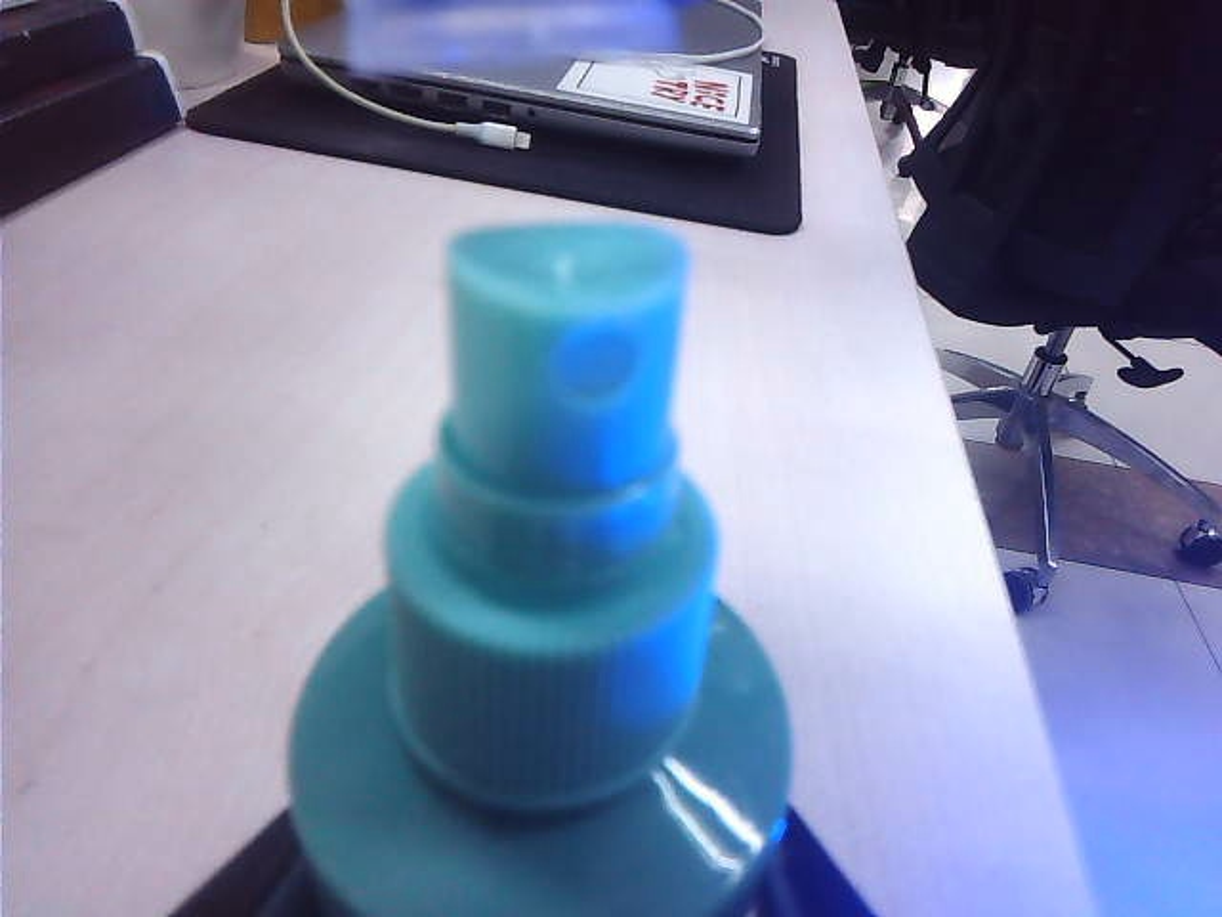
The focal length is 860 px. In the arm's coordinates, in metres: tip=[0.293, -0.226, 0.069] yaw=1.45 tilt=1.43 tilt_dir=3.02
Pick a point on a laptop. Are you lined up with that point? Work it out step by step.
Laptop: pixel (690, 106)
Going straight down, the gripper lands at: (542, 808)
Error right in the picture ≈ 0.034 m
Error up in the picture ≈ 0.351 m
Picture right, in the arm's axes = (cos(yaw), sin(yaw)) = (cos(1.45), sin(1.45)) = (0.121, 0.993)
Picture up, in the arm's axes = (-sin(yaw), cos(yaw)) = (-0.993, 0.121)
Move = error right * picture right + error up * picture up = 0.034 * (0.121, 0.993) + 0.351 * (-0.993, 0.121) = (-0.344, 0.076) m
Target = tip + move = (0.293, -0.226) + (-0.344, 0.076) = (-0.051, -0.150) m
Length of the move = sqrt((-0.344)^2 + 0.076^2) = 0.352 m
Lined up (within 0.02 m)? 0.352 >= 0.02, so no
